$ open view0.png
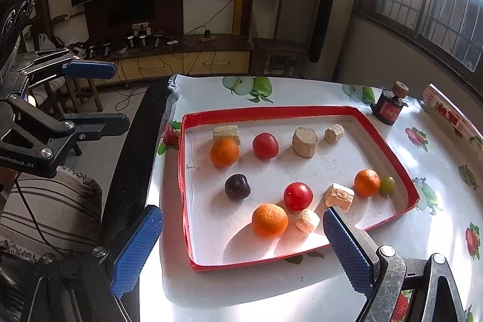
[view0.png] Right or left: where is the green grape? Right
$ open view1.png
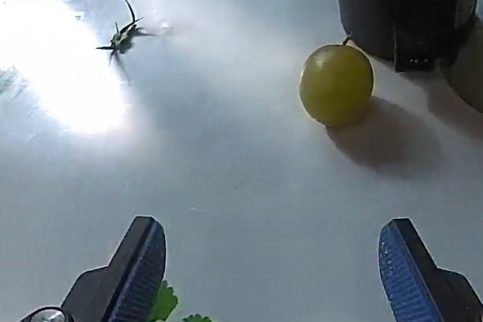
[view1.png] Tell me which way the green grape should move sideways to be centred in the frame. Left
